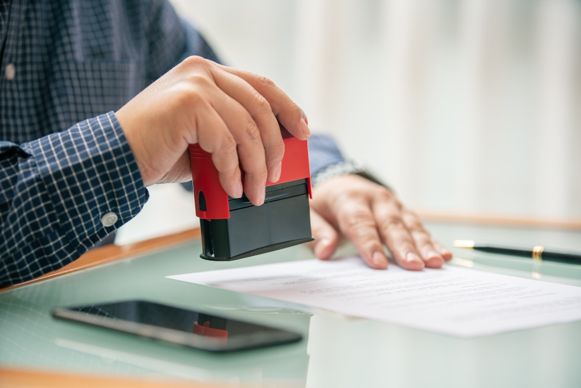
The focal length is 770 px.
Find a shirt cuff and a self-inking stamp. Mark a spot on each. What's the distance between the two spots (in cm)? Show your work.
Shirt cuff: at (90, 178), depth ~ 53.9 cm
Self-inking stamp: at (248, 219), depth ~ 54.8 cm
Gap in the image plane ~ 11.4 cm
Depth gap = 54.8 - 53.9 = 0.9 cm
Straight-line distance = sqrt(gap in the image plane**2 + depth gap**2) = sqrt(11.4**2 + 0.9**2) = 11.4 cm
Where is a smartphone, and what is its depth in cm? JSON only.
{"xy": [178, 326], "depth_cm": 44.1}
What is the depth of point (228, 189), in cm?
52.2
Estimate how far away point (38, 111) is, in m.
0.80
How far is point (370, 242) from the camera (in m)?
0.62
